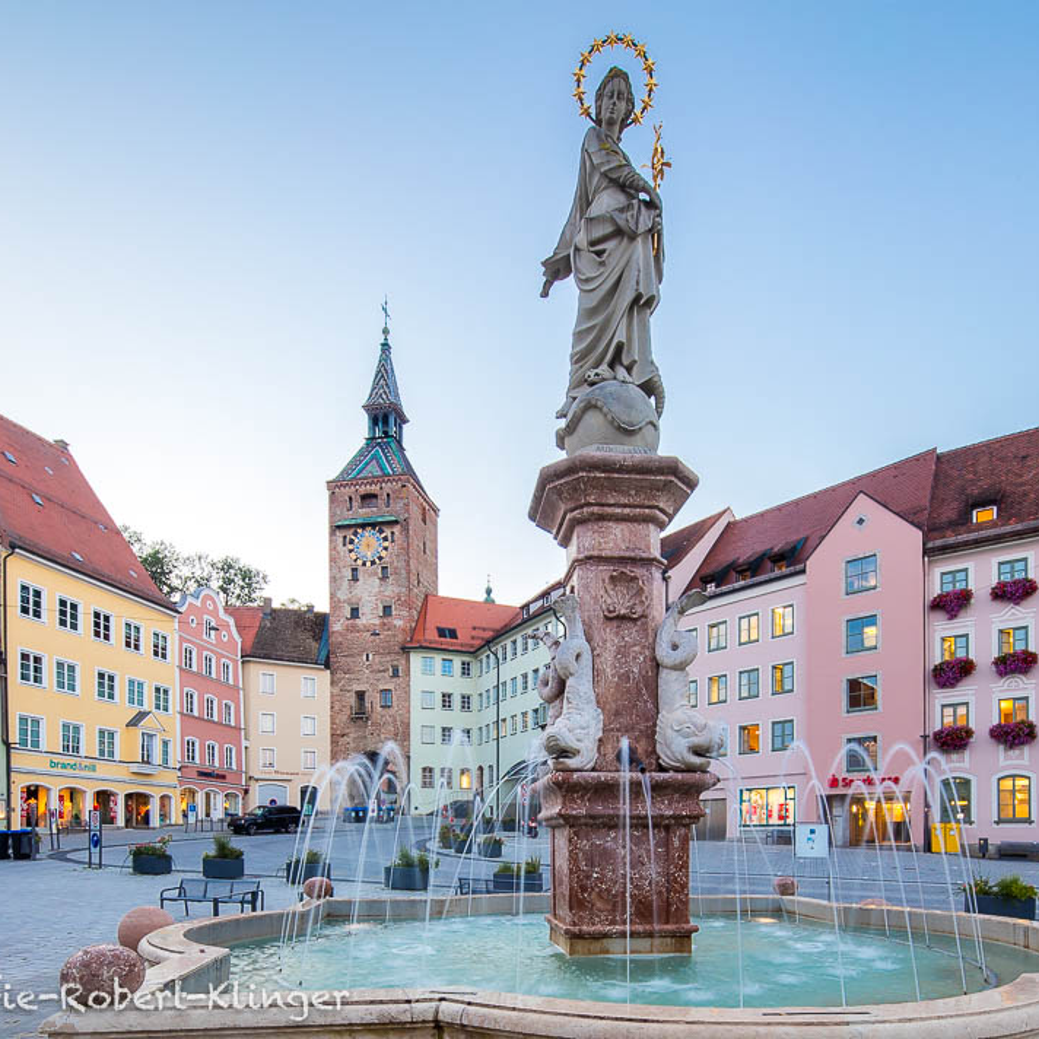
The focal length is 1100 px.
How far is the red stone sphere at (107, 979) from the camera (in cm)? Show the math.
Edges: (59, 975), (145, 975)
Actual size ≈ 39.9 cm
Size in pixels = 145 - 59 = 86 px
Depth = focal length * actual size / size in pixels = 1100 * 39.9 / 86 = 510.3 cm
